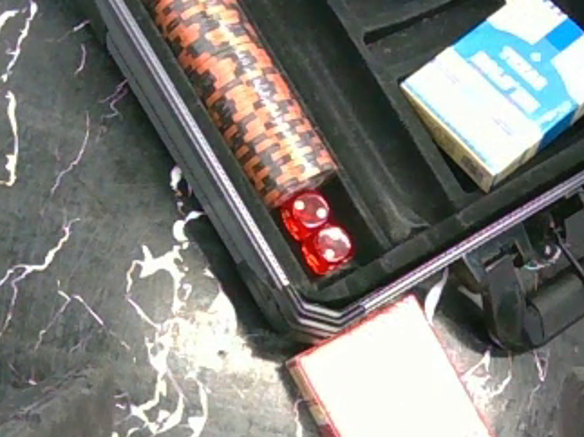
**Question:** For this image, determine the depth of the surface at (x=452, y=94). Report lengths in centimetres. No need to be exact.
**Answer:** about 38 centimetres

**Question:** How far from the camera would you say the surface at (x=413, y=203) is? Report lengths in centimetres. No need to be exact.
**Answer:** about 38 centimetres

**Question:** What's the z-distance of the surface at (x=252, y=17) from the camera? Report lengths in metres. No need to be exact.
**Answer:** about 0.37 metres

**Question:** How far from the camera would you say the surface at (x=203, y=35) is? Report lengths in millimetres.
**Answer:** about 346 millimetres

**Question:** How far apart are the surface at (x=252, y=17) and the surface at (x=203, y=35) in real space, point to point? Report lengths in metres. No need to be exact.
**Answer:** about 0.03 metres

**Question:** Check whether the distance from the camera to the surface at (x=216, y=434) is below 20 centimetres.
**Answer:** no

